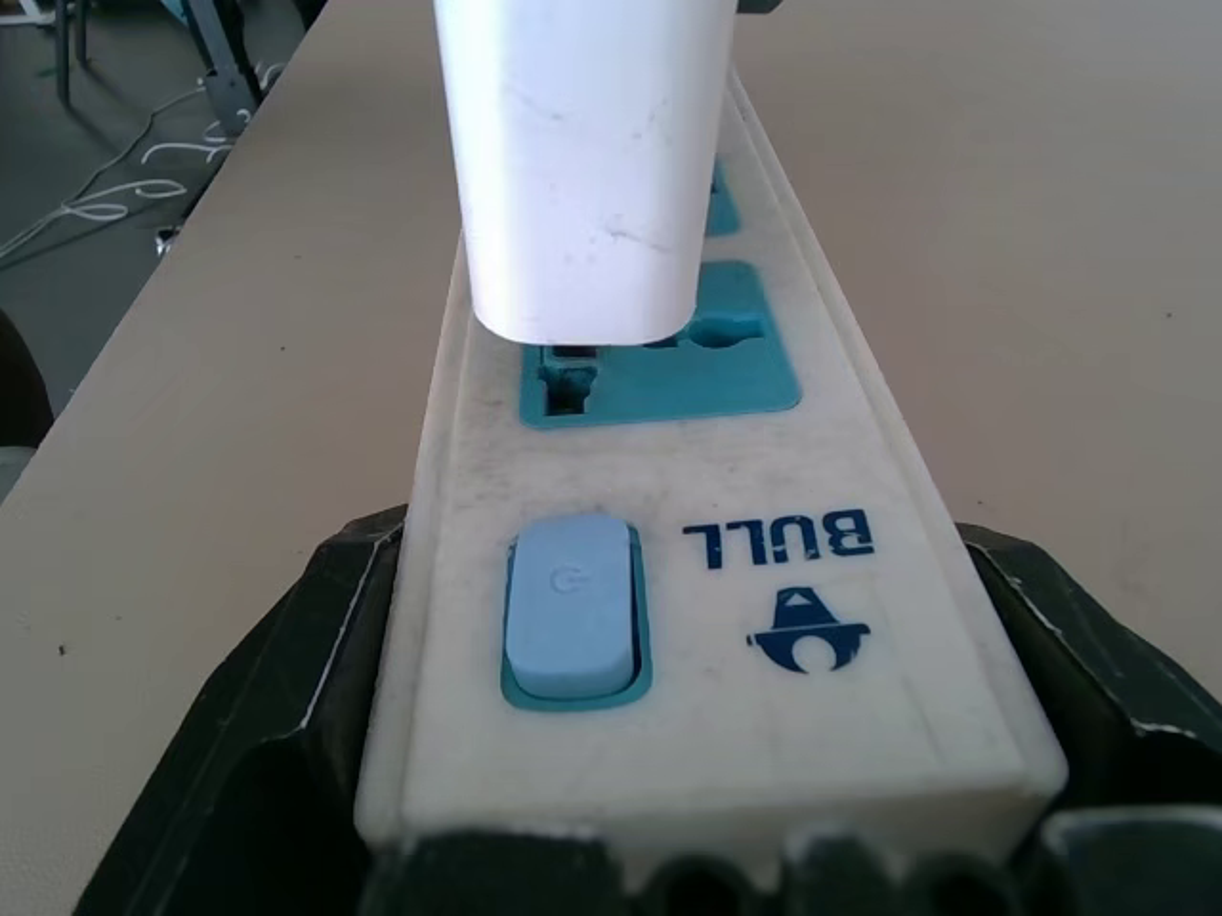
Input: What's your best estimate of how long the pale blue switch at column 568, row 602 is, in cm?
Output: I'd say 1.7 cm.
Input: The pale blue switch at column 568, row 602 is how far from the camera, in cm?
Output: That's 6.8 cm.
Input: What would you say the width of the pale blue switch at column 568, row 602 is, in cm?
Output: Close to 1.1 cm.
